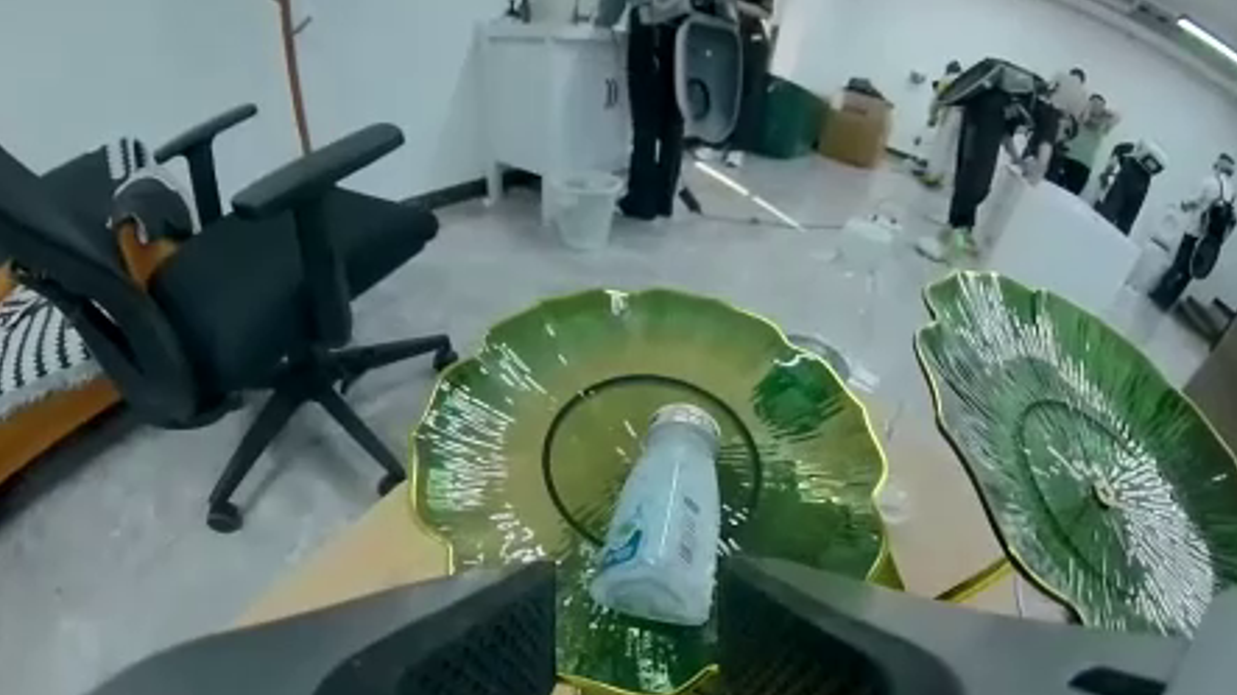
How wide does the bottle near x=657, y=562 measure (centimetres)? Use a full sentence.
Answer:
Edge to edge, the bottle near x=657, y=562 spans 3.3 cm.
